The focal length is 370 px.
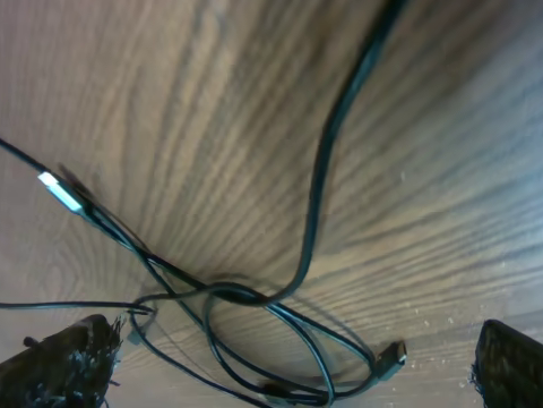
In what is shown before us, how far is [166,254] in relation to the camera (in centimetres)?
25.2

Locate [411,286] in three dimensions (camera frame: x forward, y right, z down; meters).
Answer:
(0.171, 0.067, 0.039)

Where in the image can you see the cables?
[307, 339]

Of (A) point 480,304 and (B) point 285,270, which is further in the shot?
(B) point 285,270

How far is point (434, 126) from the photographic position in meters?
0.121

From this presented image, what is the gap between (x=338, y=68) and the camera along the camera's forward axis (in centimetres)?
12.4

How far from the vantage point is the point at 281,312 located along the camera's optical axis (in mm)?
231

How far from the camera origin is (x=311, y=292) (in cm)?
20.8

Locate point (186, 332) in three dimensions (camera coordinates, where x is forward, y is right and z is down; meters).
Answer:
(0.319, -0.072, 0.109)

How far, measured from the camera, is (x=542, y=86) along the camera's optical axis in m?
0.099

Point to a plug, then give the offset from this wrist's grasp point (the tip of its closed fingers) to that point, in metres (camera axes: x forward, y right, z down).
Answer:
(389,362), offset (0.114, 0.062, 0.058)

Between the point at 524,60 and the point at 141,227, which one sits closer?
the point at 524,60

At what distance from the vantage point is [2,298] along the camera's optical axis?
503mm

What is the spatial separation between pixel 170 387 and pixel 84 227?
0.836 feet

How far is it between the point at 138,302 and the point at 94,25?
22.7cm

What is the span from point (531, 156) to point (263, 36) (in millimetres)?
99

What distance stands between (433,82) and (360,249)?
85mm

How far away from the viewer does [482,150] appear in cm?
11.8

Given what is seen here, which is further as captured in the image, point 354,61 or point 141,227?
point 141,227
